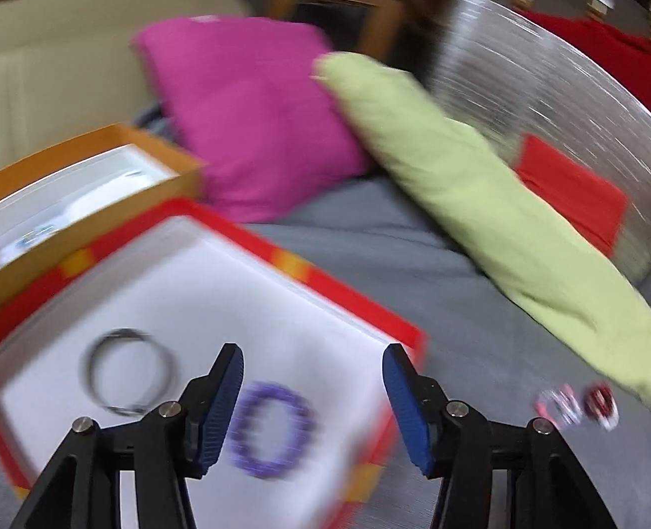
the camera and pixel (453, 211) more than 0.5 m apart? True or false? false
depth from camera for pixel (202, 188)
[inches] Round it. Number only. 12
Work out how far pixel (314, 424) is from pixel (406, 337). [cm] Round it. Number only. 10
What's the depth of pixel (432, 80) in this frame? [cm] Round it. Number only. 79
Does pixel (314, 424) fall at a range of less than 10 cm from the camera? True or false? false
